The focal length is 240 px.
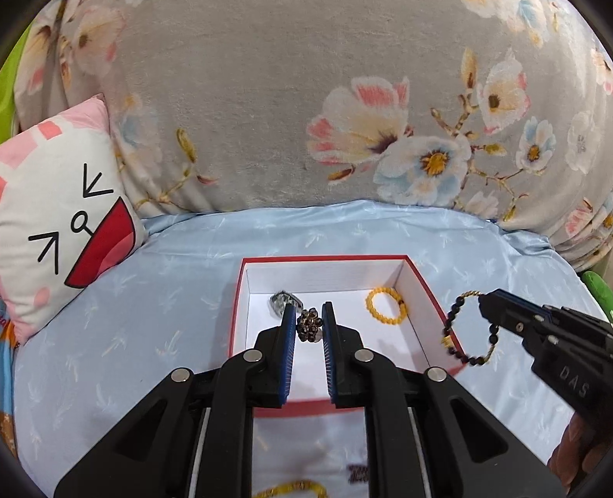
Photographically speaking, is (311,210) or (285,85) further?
(311,210)

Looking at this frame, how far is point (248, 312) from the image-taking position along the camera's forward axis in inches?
12.15

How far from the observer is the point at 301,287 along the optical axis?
1.110ft

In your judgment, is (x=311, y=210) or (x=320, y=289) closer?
(x=320, y=289)

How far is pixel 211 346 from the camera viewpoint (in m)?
0.259

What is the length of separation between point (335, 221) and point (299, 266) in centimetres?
17.9

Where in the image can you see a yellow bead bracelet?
[386, 306]

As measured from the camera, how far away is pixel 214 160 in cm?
39.8

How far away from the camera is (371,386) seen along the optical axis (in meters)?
0.064

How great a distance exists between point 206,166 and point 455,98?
0.487 m

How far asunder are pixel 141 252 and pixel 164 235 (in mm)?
57

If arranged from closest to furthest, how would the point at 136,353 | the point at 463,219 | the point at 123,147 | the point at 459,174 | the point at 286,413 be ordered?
1. the point at 286,413
2. the point at 136,353
3. the point at 123,147
4. the point at 459,174
5. the point at 463,219

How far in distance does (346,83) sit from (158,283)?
0.438 m

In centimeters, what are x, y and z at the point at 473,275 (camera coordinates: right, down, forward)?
(32.7, 5.1, 38.3)

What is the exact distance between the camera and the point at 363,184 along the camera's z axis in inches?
18.42

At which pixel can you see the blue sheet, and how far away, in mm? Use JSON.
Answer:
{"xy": [160, 306], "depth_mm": 294}

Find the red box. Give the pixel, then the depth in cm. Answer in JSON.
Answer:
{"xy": [417, 304], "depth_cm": 29.1}

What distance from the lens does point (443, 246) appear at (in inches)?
16.49

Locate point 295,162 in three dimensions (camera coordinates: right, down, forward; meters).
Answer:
(-0.020, -0.160, 0.419)

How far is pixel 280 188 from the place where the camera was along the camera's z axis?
464mm
